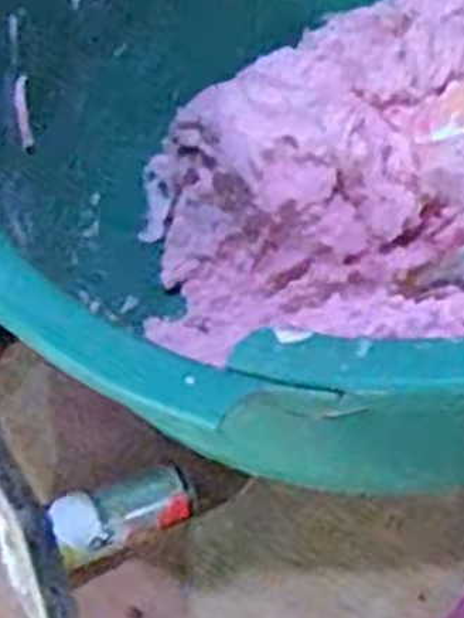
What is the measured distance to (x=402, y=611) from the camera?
492mm

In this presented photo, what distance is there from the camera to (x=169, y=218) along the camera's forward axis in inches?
25.25

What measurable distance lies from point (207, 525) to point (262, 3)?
36.6cm

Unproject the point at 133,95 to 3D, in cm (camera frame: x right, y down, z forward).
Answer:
(-6.2, -13.8, 67.5)

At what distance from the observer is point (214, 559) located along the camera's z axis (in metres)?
0.53

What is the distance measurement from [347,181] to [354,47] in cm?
10.5

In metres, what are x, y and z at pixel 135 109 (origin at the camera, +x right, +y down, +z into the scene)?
(-0.062, -0.130, 0.680)

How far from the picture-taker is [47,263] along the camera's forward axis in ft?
1.77

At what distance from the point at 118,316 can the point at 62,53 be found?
0.514ft

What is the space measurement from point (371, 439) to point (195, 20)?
15.04 inches

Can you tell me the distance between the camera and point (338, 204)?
57.3 cm

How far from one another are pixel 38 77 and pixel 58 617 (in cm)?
29.4

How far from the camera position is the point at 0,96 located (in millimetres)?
545

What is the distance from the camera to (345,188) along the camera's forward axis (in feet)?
1.87

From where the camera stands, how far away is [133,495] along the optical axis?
517mm

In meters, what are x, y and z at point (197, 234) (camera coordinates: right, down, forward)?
(-0.020, -0.044, 0.606)

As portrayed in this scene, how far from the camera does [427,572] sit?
1.645 feet

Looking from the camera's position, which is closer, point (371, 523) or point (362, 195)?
point (371, 523)

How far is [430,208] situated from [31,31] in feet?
0.79
